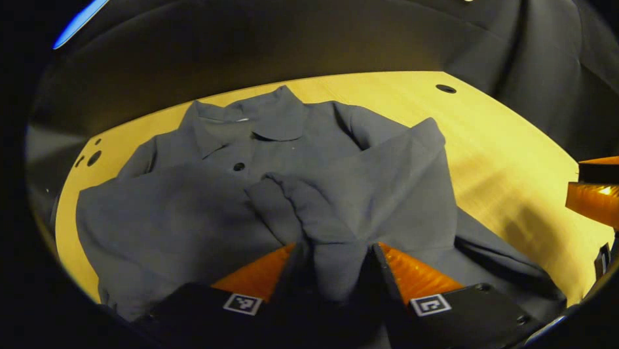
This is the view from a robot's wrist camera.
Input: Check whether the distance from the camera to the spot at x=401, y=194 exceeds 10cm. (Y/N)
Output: Y.
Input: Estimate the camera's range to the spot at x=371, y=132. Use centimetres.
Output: 24.5cm or so.
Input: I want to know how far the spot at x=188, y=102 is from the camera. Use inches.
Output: Roughly 15.3in.
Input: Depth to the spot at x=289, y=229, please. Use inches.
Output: Estimated at 6.2in.
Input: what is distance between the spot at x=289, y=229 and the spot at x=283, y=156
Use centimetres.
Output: About 10.8cm.
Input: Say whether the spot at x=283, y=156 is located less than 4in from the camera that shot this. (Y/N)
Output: N.
